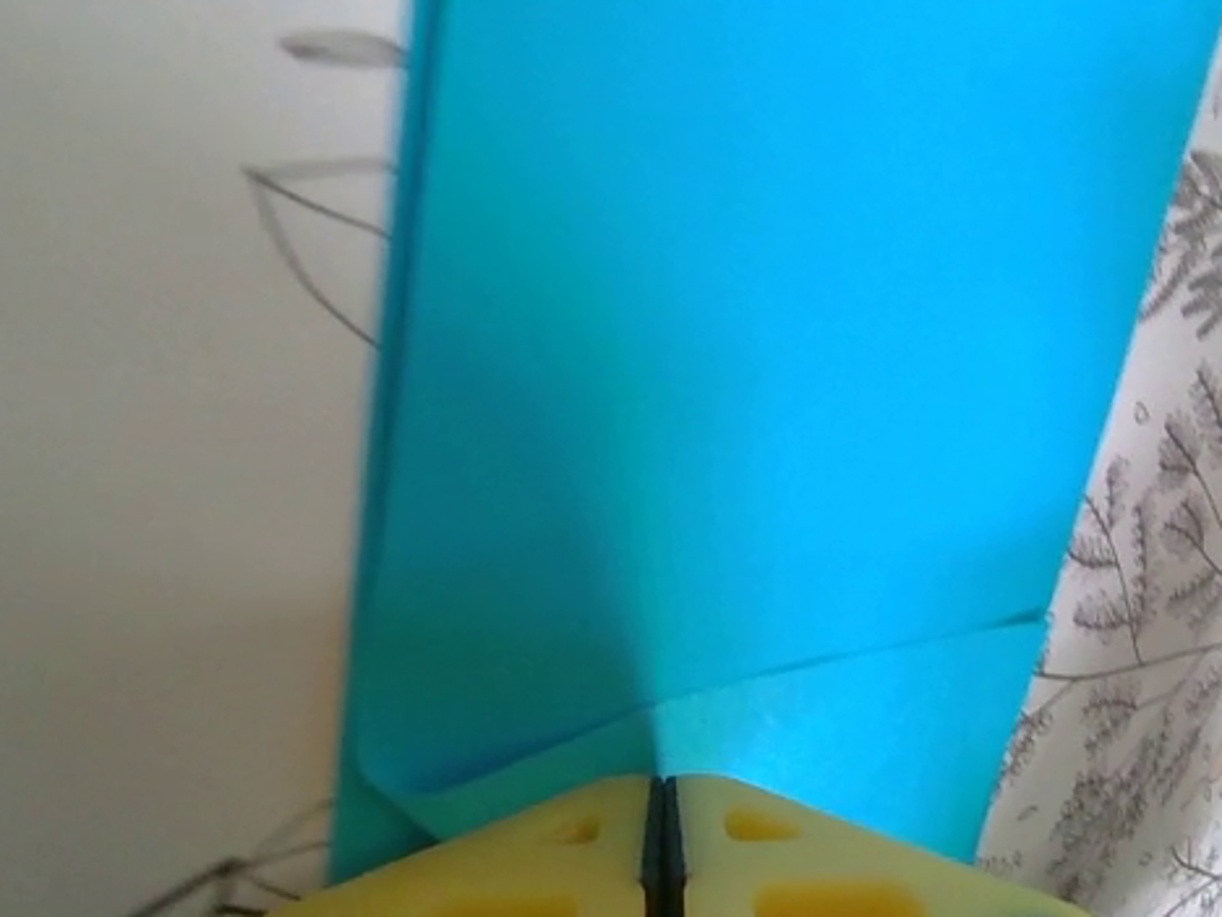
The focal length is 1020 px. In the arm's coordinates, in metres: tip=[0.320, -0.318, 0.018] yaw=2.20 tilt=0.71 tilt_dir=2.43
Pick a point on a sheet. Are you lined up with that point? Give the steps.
Sheet: at (792, 288)
Where the gripper would land, going straight down: (649, 807)
Gap right in the image ~ 0.015 m
Gap up in the image ~ 0.047 m
Image right, in the arm's axes = (cos(yaw), sin(yaw)) = (cos(2.20), sin(2.20)) = (-0.589, 0.808)
Image up, in the arm's axes = (-sin(yaw), cos(yaw)) = (-0.808, -0.589)
Move = gap right * image right + gap up * image up = 0.015 * (-0.589, 0.808) + 0.047 * (-0.808, -0.589) = (-0.047, -0.016) m
New position = tip + move = (0.320, -0.318) + (-0.047, -0.016) = (0.273, -0.334) m
Distance to move = sqrt((-0.047)**2 + (-0.016)**2) = 0.050 m
Lined up (within 0.02 m)? 0.050 >= 0.02, so no
